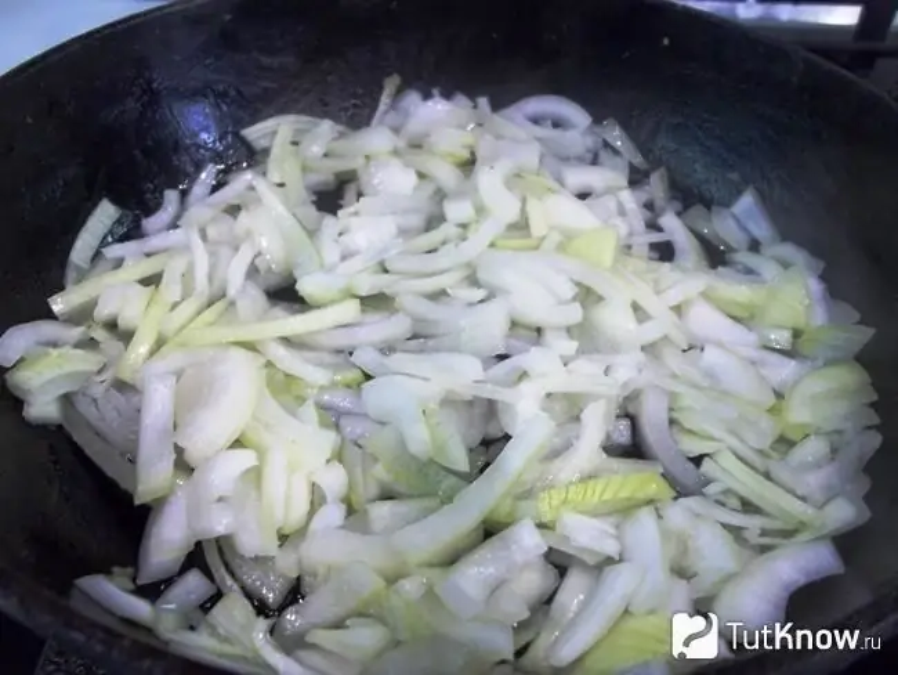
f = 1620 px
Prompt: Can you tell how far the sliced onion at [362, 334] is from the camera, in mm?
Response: around 463 mm

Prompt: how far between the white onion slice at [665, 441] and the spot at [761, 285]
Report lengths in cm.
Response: around 6.8 cm

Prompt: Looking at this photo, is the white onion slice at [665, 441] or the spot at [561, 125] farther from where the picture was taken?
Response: the spot at [561, 125]

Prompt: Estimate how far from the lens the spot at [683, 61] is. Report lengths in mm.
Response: around 532 mm

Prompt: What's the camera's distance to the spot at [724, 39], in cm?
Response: around 52.1 cm

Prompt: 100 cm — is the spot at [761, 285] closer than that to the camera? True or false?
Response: true

